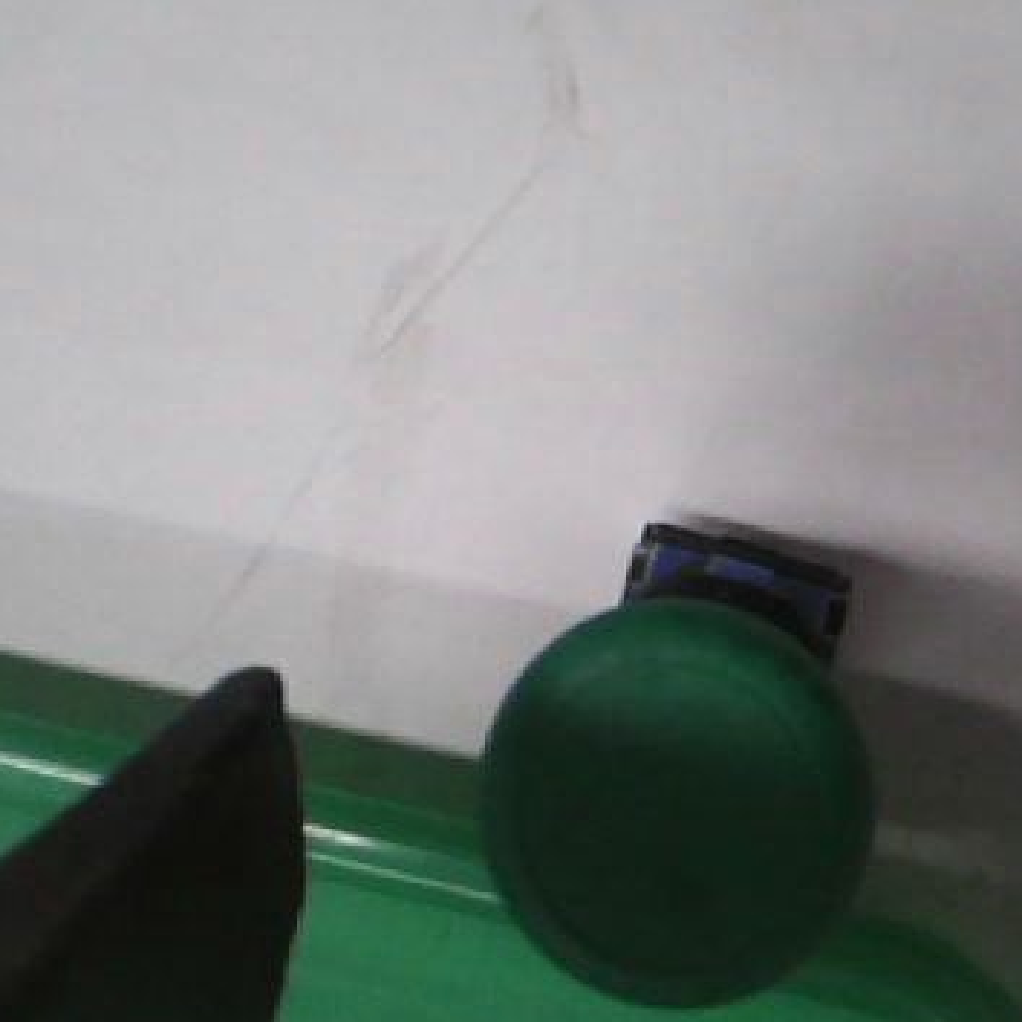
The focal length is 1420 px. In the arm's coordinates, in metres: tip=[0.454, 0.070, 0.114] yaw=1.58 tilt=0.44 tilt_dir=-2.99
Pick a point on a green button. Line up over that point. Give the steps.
Green button: at (677, 801)
Spot straight below the gripper: (723, 713)
Offset right in the picture ≈ -0.005 m
Offset up in the picture ≈ -0.008 m
Picture right, in the arm's axes = (cos(yaw), sin(yaw)) = (cos(1.58), sin(1.58)) = (-0.009, 1.000)
Picture up, in the arm's axes = (-sin(yaw), cos(yaw)) = (-1.000, -0.009)
Move = offset right × picture right + offset up × picture up = -0.005 × (-0.009, 1.000) + (-0.008) × (-1.000, -0.009) = (0.008, -0.005) m
Target = tip + move = (0.454, 0.070) + (0.008, -0.005) = (0.462, 0.065) m
Length of the move = √(0.008² + (-0.005)²) = 0.009 m
Lined up to begin with (within 0.02 m)? 0.009 < 0.02, so yes
